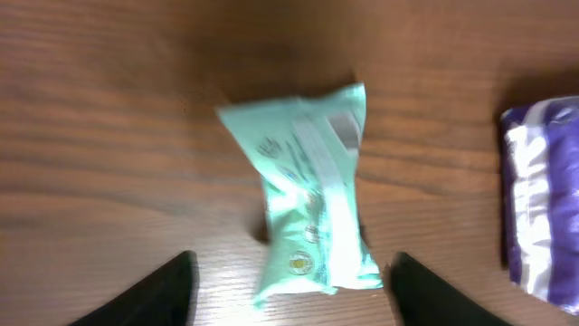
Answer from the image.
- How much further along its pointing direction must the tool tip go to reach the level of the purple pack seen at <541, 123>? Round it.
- 10 cm.
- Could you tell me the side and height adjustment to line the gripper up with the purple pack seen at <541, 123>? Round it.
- Right: 16 cm / up: 2 cm.
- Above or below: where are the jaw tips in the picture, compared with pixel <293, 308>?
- Above.
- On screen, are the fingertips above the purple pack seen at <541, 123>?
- No.
